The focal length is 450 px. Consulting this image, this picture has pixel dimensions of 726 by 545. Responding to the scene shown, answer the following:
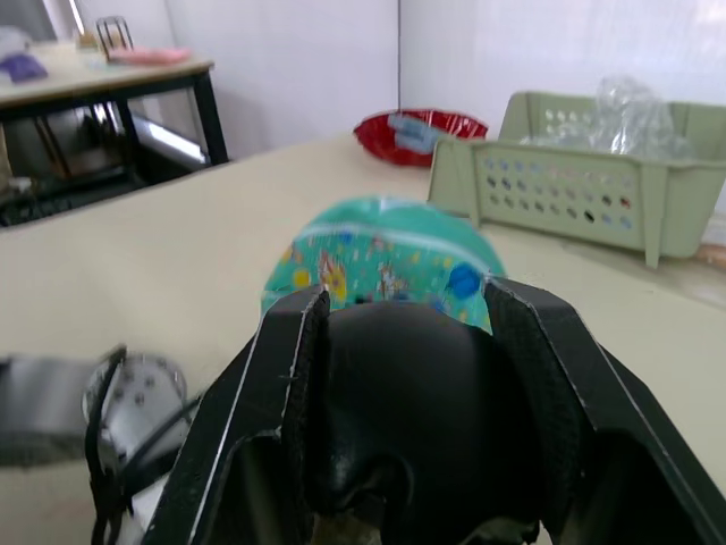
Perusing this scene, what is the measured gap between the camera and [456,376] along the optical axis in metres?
0.072

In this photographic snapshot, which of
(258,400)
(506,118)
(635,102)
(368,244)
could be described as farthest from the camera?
(506,118)

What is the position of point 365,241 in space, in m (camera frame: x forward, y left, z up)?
(0.311, -0.002, 0.019)

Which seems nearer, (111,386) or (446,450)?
(446,450)

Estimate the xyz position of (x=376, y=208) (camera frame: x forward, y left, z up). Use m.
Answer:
(0.314, -0.009, 0.042)

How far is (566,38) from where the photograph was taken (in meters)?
0.736

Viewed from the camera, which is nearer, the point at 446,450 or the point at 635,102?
the point at 446,450

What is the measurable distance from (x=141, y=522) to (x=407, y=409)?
238 millimetres

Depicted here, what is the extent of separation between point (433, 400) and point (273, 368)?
2.5 cm

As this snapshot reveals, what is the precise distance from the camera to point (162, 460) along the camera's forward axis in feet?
0.805

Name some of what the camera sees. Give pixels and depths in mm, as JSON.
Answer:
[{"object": "black T-handle", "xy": [407, 396], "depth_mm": 68}]

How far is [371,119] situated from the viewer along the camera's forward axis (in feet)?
2.823

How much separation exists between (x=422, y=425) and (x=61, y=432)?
27.9cm

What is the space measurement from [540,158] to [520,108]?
0.258 meters

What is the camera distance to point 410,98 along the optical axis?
1.047 m

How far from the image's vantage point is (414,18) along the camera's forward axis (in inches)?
37.77

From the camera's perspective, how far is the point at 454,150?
0.546m

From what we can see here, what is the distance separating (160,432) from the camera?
25.4 centimetres
